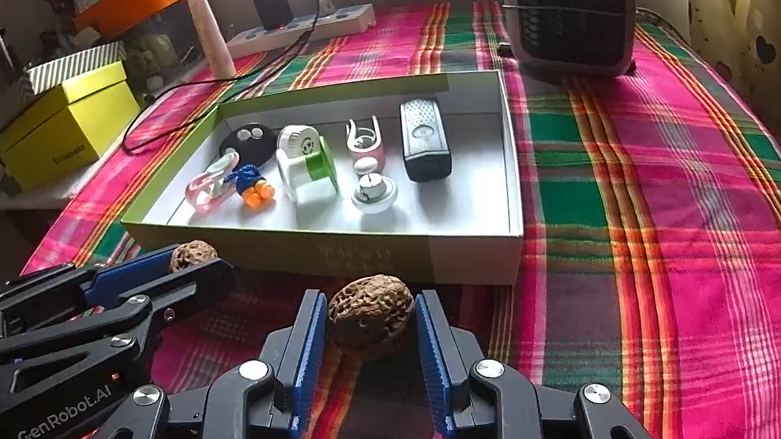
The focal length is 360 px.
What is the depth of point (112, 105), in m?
0.441
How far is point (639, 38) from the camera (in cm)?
31.6
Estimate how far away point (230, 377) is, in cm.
7.3
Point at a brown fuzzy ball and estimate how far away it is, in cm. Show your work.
Position in the image: (370, 313)
Endpoints: (370, 277), (370, 360)
Size in the image = 360 − 277 = 83 px
Real size ≈ 2.8 cm
Distance = focal length × real size ÷ size in the image = 360 × 2.8 ÷ 83 = 12.1 cm
